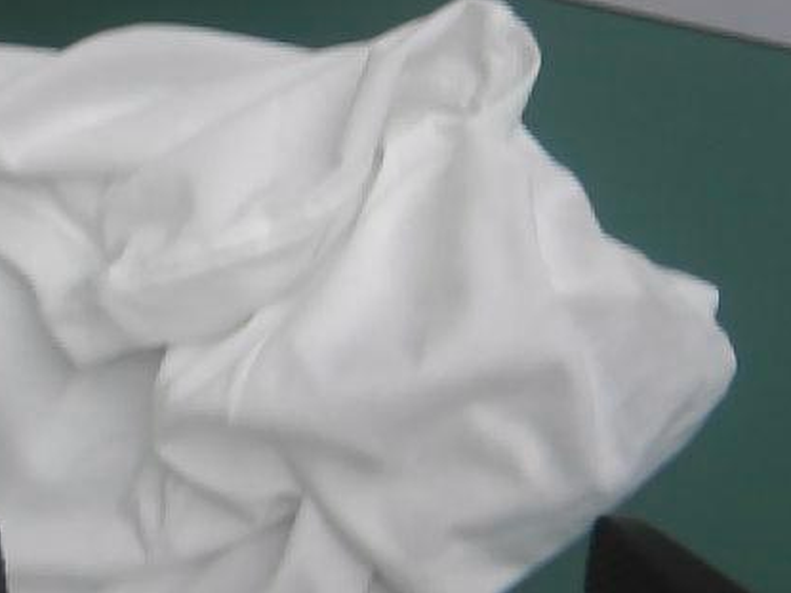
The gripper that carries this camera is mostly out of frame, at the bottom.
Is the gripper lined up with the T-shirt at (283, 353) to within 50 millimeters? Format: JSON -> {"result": true}
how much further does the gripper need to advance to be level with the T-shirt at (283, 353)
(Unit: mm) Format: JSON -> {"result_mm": 171}
